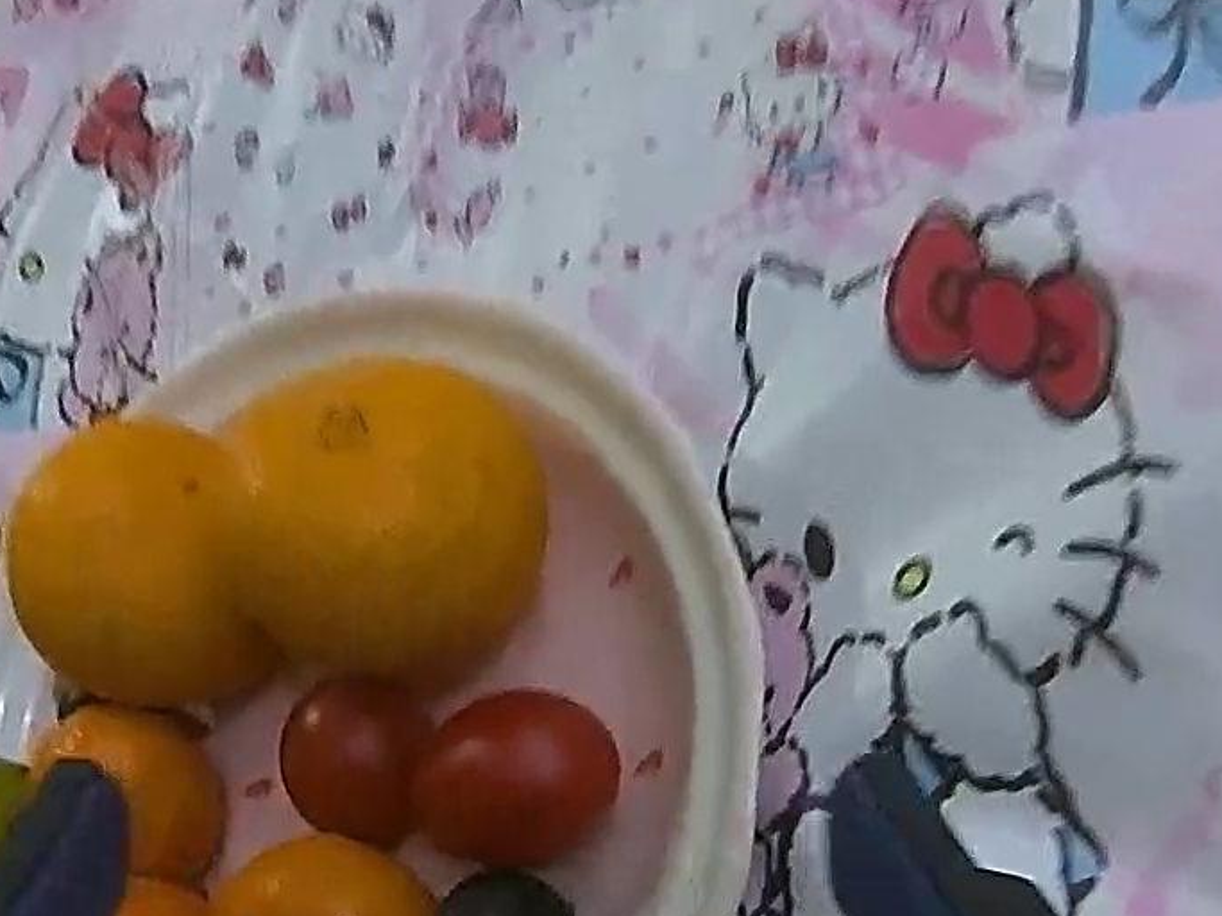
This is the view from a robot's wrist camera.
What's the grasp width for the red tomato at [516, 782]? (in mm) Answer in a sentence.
In reality, the red tomato at [516, 782] is 33 mm wide.
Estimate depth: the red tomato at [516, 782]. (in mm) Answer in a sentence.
The camera depth at the red tomato at [516, 782] is 181 mm.
